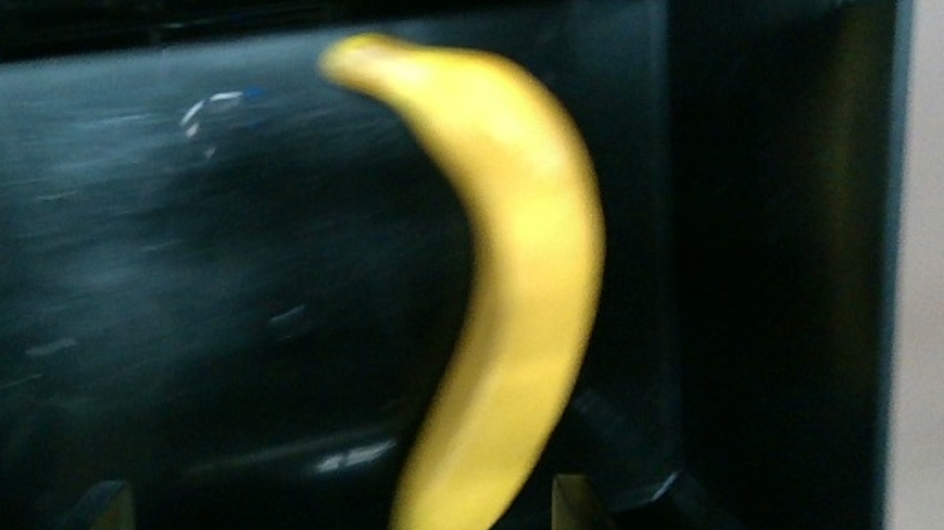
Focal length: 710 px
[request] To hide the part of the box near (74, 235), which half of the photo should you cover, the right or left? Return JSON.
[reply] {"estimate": "left"}
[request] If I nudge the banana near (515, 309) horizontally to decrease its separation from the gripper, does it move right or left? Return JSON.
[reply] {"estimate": "left"}
